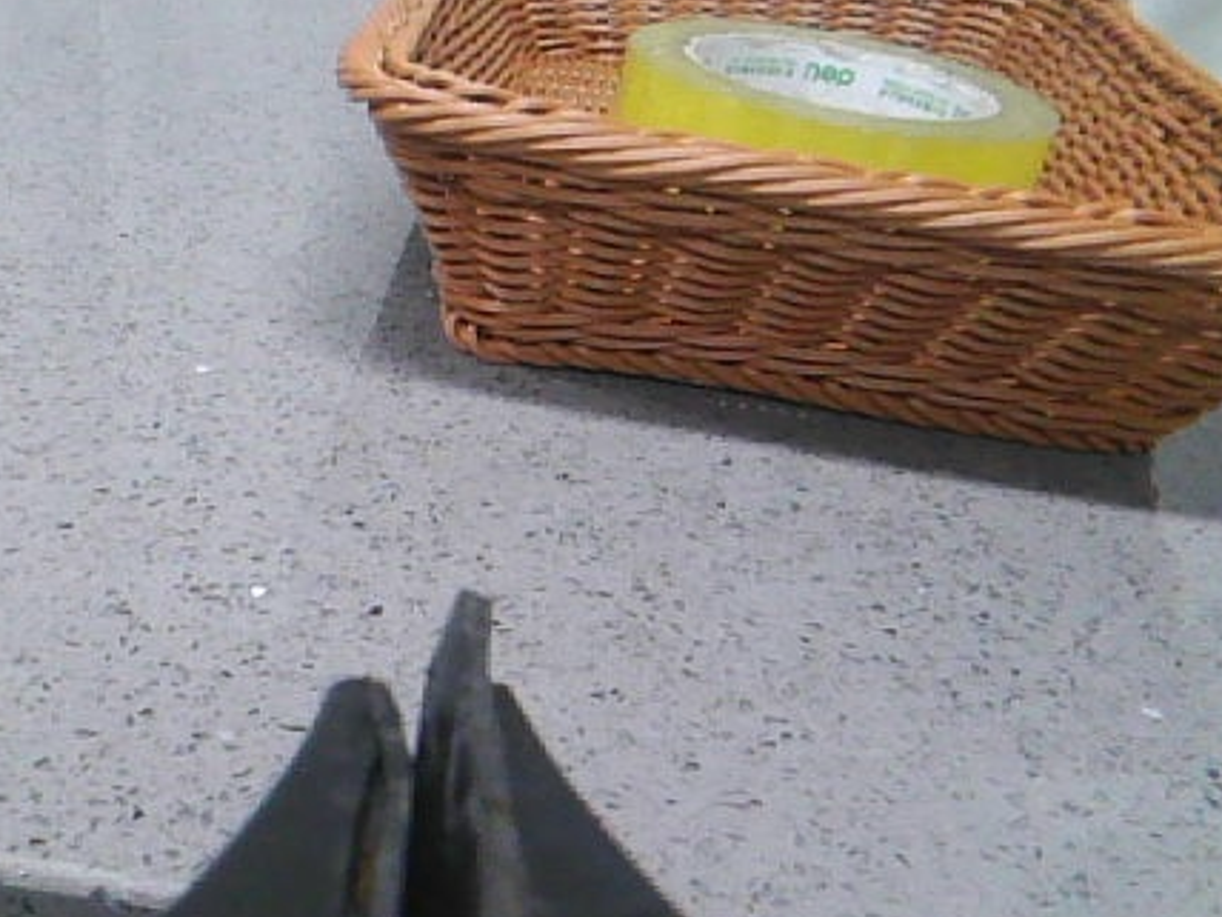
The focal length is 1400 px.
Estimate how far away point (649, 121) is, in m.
0.351
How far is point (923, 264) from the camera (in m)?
0.289
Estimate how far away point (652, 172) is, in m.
0.279
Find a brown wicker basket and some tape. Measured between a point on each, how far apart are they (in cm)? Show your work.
Brown wicker basket: at (1089, 309), depth ≈ 29.4 cm
Tape: at (712, 95), depth ≈ 33.3 cm
Difference in the image plane ≈ 8.9 cm
Depth difference = 33.3 - 29.4 = 3.9 cm
Straight-line distance = √(difference in the image plane² + depth difference²) = √(8.9² + 3.9²) = 9.7 cm
